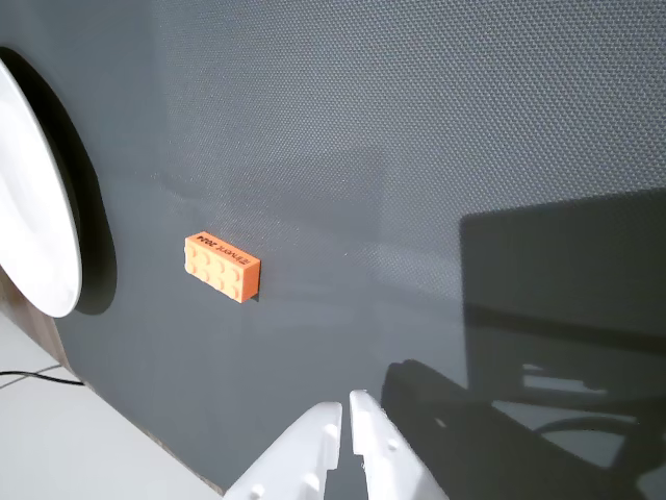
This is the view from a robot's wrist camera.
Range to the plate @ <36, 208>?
Around 0.259 meters
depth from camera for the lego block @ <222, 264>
Around 0.154 meters
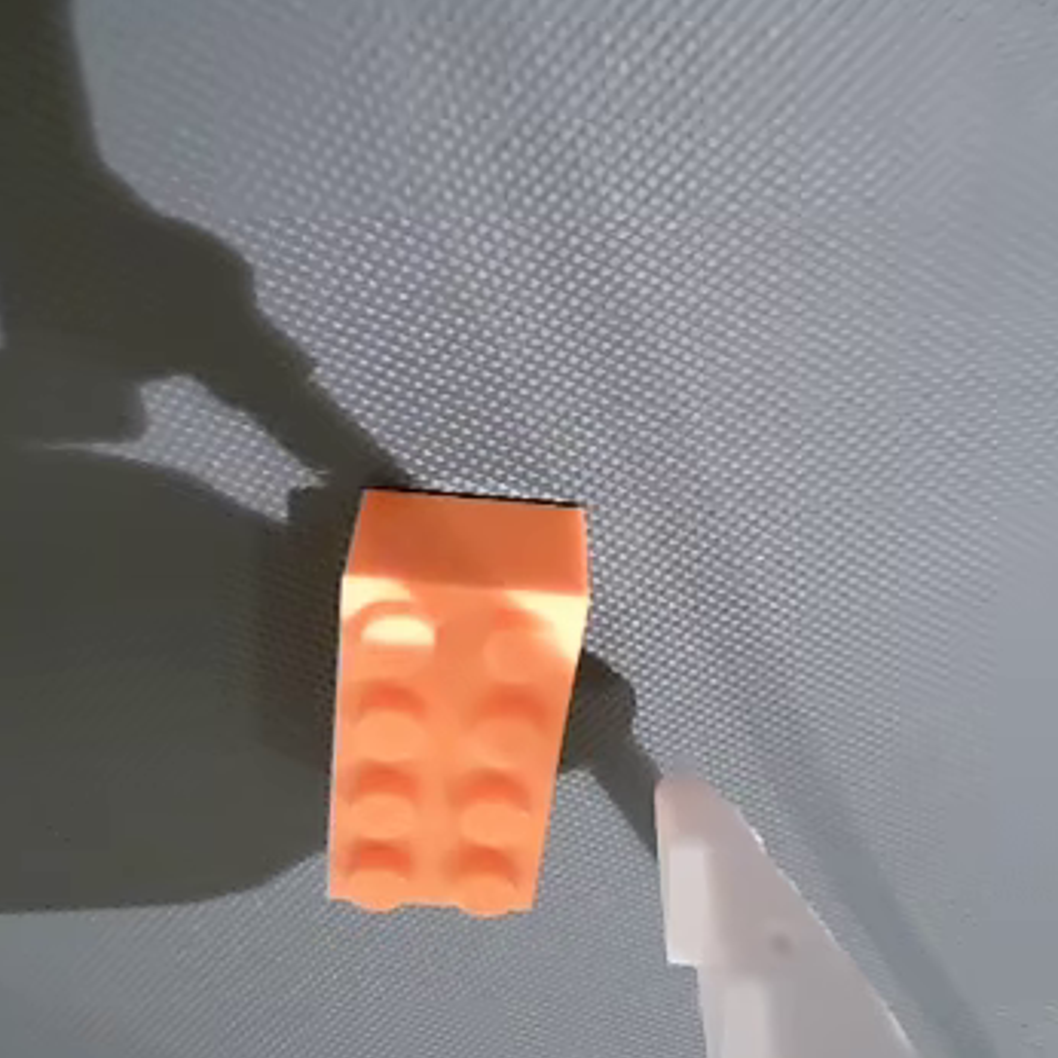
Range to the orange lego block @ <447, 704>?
Around 0.092 meters
